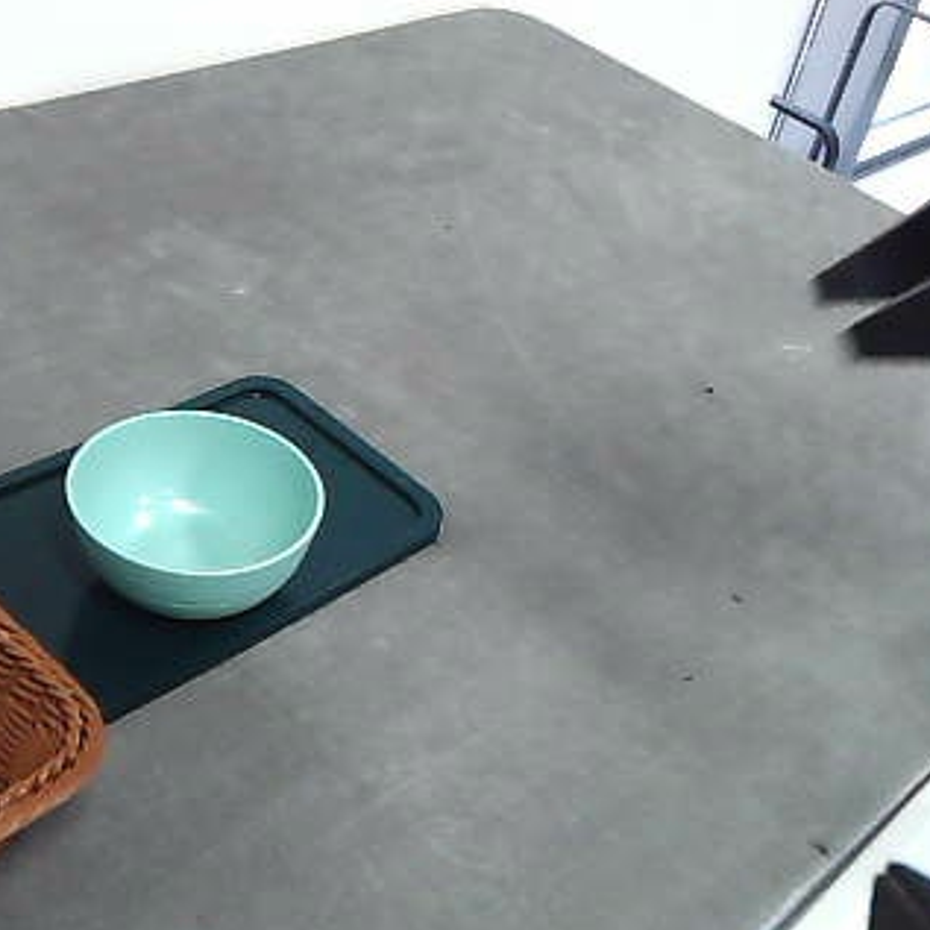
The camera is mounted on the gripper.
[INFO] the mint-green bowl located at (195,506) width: 12 cm
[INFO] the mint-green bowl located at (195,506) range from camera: 68 cm
